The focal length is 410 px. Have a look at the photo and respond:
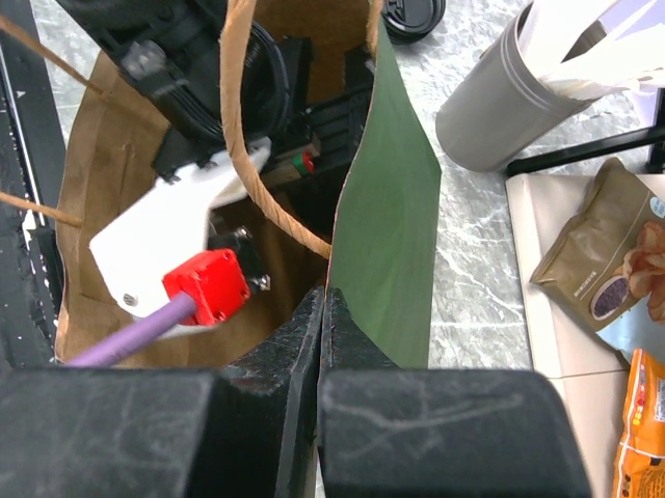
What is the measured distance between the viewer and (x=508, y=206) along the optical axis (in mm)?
491

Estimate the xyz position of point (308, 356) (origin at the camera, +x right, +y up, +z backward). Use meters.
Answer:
(-0.007, -0.023, -0.086)

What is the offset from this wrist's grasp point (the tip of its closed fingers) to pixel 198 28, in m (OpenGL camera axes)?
(-0.047, 0.099, -0.001)

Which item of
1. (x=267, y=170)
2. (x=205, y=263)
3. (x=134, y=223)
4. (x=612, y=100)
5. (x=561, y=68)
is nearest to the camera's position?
(x=205, y=263)

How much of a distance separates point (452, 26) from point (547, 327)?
396 mm

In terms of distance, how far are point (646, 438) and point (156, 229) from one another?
1.518 ft

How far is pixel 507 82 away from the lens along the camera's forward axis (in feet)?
1.200

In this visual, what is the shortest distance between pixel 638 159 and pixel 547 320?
0.282m

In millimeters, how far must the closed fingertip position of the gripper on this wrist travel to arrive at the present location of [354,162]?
57

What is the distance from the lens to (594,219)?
1.468ft

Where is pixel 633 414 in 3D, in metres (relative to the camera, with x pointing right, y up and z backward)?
(0.284, -0.163, -0.392)

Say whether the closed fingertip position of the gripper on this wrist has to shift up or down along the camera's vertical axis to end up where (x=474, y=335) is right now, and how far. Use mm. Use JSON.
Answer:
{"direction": "down", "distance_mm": 79}

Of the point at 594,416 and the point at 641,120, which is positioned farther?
the point at 641,120

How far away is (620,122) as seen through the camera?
0.558m

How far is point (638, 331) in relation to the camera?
422mm

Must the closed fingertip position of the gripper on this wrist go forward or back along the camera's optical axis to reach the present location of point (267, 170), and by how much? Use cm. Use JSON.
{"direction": "forward", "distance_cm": 2.2}

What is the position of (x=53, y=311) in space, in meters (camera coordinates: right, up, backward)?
(-0.260, -0.059, -0.367)

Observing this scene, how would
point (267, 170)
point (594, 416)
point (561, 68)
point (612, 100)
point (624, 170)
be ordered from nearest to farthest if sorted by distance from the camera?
point (267, 170) < point (561, 68) < point (594, 416) < point (624, 170) < point (612, 100)

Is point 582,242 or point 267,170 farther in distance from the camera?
point 582,242

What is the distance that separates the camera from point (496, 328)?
0.454m

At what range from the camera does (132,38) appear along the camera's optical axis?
0.148 metres

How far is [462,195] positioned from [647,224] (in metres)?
0.199

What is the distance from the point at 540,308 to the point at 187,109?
0.415 m

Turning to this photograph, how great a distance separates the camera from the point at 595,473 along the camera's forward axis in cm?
41.2

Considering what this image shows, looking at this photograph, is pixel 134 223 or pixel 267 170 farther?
pixel 267 170

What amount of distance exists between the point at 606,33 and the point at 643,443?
1.235 ft

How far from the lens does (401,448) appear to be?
3.0 cm
